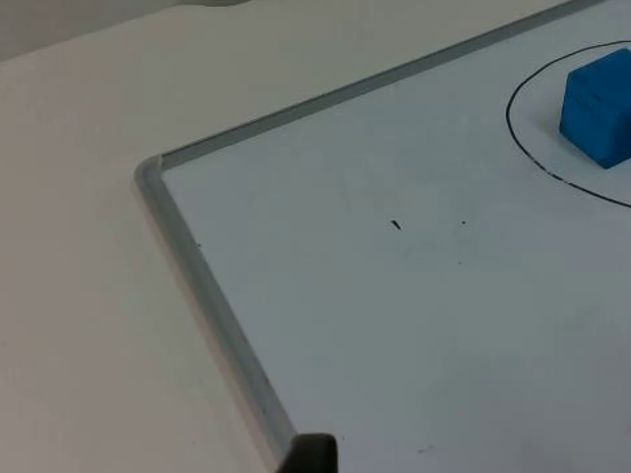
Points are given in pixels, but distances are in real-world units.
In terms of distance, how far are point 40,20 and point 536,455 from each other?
0.55 metres

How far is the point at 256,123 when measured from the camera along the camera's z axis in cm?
61.1

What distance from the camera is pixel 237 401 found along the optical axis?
0.45 m

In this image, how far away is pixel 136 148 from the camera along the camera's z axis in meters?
0.61

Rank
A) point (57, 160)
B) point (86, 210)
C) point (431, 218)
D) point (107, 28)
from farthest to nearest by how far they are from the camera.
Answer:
point (107, 28)
point (57, 160)
point (86, 210)
point (431, 218)

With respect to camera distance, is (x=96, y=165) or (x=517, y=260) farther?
(x=96, y=165)

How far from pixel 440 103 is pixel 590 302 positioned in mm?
208

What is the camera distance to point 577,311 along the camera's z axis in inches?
18.23

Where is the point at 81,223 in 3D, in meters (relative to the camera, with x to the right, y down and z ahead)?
(-0.159, -0.009, 0.562)

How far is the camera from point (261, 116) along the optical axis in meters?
0.62

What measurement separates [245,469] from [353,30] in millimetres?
405

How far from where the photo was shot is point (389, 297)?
0.49 meters

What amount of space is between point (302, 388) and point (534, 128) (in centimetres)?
26.3

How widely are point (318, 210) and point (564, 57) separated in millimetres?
243

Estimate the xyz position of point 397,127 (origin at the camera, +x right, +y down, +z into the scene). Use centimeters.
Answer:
(6.0, -8.0, 59.4)

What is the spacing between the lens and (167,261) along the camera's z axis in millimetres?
528

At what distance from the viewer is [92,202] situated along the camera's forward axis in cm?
57.5

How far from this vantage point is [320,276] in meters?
0.50

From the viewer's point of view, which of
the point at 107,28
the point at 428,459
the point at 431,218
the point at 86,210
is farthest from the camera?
the point at 107,28

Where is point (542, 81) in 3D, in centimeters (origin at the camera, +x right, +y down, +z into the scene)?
(17.2, -11.8, 61.2)

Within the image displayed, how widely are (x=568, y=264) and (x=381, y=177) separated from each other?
0.14 m

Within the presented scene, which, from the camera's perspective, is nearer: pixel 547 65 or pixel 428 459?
pixel 428 459

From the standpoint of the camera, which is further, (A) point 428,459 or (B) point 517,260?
(B) point 517,260
